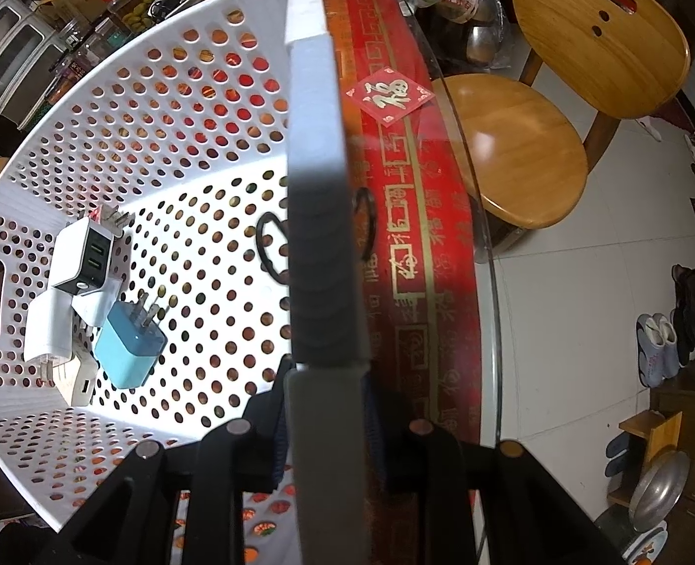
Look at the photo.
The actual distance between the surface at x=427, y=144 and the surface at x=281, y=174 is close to 10.1 centimeters.
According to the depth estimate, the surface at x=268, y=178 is 18.8 centimeters from the camera.
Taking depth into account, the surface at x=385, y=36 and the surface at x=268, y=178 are 19.4 centimeters apart.
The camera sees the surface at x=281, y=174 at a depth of 18.4 centimeters.
